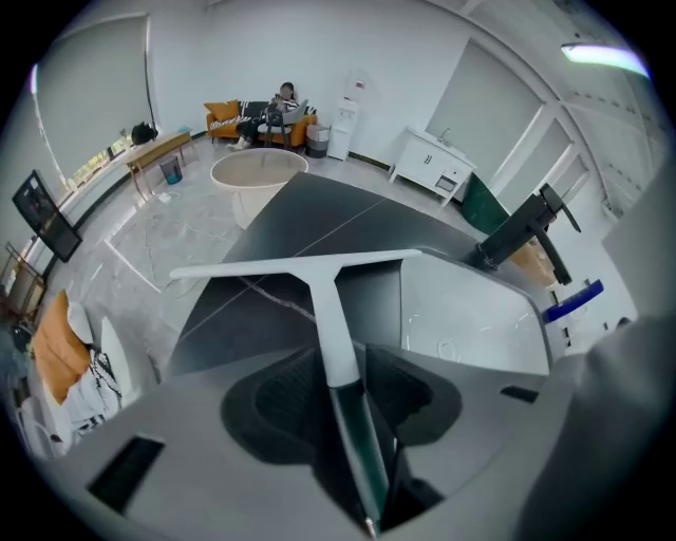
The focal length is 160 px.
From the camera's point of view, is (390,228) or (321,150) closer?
(390,228)

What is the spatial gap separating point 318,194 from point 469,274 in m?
0.264

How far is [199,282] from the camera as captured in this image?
0.763m

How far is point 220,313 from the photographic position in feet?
0.366

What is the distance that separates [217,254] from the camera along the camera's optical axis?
91.5 centimetres

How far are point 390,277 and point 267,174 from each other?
1363 mm

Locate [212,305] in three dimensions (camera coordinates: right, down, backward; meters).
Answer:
(-0.106, 0.031, -0.113)

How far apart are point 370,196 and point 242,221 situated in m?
0.963

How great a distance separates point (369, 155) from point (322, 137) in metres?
0.849

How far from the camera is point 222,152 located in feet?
5.495

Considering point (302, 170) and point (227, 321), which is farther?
point (302, 170)

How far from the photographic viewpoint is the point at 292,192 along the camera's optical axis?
215mm

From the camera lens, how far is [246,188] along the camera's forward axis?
66.1 cm

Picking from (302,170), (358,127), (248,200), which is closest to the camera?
(248,200)

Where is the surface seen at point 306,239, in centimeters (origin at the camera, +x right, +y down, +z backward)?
(-3.5, -3.4, -17.3)

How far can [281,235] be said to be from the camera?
0.168 m

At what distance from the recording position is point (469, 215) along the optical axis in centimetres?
202.6

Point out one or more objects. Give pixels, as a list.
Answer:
- squeegee (327, 317)
